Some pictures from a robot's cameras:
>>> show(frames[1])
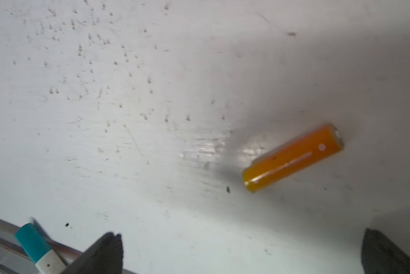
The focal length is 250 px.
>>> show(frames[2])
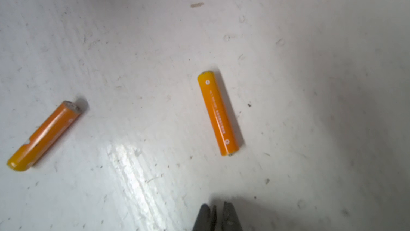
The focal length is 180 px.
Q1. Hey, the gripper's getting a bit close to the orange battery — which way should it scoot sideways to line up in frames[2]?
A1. left

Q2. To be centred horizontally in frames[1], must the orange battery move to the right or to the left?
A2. left

